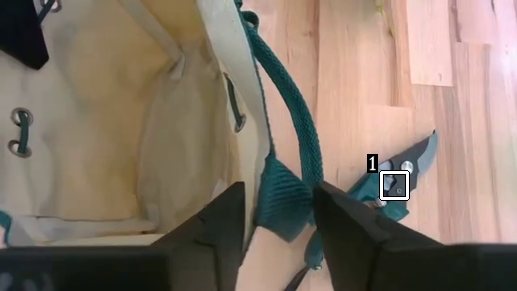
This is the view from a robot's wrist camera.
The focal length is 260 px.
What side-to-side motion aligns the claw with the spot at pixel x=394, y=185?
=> 4.3 in to the right
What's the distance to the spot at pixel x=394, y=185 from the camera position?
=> 8.9 in
